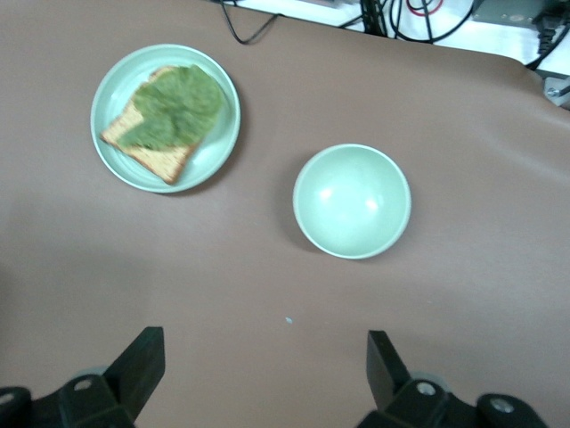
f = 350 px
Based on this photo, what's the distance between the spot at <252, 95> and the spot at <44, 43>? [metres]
roughly 0.313m

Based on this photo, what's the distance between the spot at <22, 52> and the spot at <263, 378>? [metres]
roughly 0.570m

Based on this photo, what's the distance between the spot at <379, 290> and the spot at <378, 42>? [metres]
roughly 0.339m

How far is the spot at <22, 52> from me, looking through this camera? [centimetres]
roughly 49.4cm

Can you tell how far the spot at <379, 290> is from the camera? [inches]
roughly 17.8in

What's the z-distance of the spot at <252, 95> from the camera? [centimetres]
roughly 47.7cm

